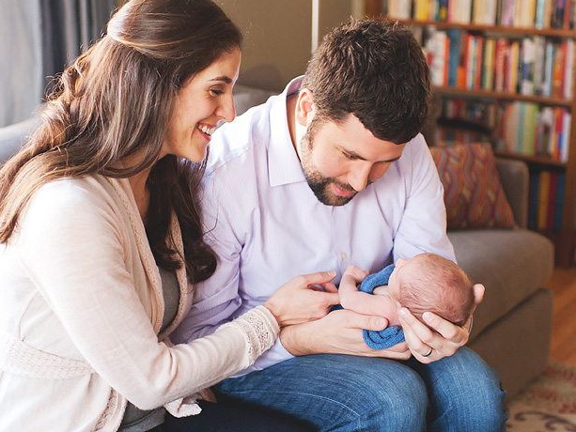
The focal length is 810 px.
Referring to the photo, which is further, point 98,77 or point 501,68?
point 501,68

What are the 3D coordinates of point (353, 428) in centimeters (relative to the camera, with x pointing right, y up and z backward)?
(11, -37, -140)

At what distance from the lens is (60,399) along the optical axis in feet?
3.98

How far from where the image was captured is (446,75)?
13.2ft

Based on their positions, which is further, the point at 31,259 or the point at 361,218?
the point at 361,218

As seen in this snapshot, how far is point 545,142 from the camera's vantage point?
151 inches

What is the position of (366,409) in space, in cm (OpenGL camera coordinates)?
(14, -34, -139)

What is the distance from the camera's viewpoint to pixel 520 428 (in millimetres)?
2303

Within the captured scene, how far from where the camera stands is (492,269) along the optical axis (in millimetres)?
2295

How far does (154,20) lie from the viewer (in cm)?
126

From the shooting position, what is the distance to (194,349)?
1.28 metres

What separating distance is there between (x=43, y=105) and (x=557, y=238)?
8.56ft

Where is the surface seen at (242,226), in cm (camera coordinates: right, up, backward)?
(-9, -2, -156)

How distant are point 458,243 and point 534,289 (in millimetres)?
293

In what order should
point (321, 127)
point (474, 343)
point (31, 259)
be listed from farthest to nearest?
1. point (474, 343)
2. point (321, 127)
3. point (31, 259)

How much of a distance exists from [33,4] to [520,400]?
188 centimetres

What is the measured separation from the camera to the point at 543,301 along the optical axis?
2560mm

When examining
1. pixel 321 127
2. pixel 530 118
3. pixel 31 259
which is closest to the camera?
pixel 31 259

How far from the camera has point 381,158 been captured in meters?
1.46

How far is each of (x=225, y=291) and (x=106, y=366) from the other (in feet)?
1.42

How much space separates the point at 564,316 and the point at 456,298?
1.96 m

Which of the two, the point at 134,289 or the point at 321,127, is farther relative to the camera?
the point at 321,127

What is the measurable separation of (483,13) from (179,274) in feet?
9.35
